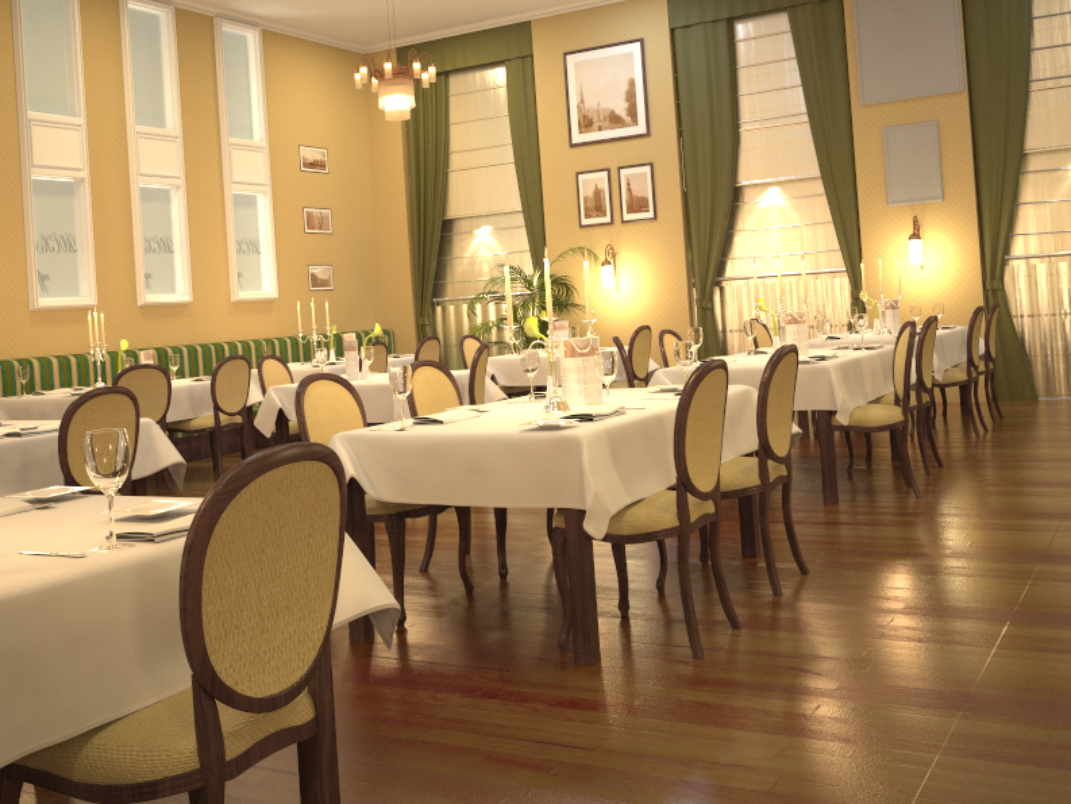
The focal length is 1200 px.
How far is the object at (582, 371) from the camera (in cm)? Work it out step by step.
Endpoints: (578, 337), (582, 406)
Actual size ≈ 28.1 cm
Size in the image = √((582 - 578)² + (406 - 337)²) = 69 px
Depth = focal length × actual size / size in the image = 1200 × 28.1 / 69 = 488.7 cm
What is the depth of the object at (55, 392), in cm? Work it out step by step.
Endpoints: (31, 393), (79, 392)
Actual size ≈ 36.4 cm
Size in the image = √((79 - 31)² + (393 - 392)²) = 48 px
Depth = focal length × actual size / size in the image = 1200 × 36.4 / 48 = 910.0 cm
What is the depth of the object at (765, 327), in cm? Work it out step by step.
Endpoints: (764, 300), (761, 348)
Actual size ≈ 30.1 cm
Size in the image = √((764 - 761)² + (348 - 300)²) = 48 px
Depth = focal length × actual size / size in the image = 1200 × 30.1 / 48 = 752.5 cm
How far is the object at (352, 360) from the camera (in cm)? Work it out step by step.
Endpoints: (349, 334), (354, 381)
Actual size ≈ 32.5 cm
Size in the image = √((354 - 349)² + (381 - 334)²) = 47 px
Depth = focal length × actual size / size in the image = 1200 × 32.5 / 47 = 829.8 cm
